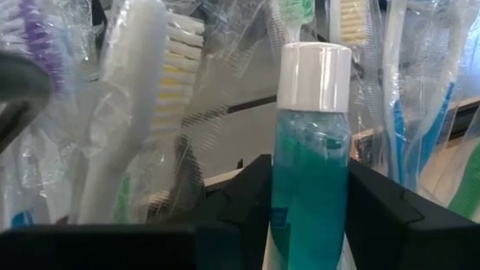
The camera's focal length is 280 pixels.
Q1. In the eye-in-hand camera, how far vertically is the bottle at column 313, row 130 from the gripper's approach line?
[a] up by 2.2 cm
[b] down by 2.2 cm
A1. [a] up by 2.2 cm

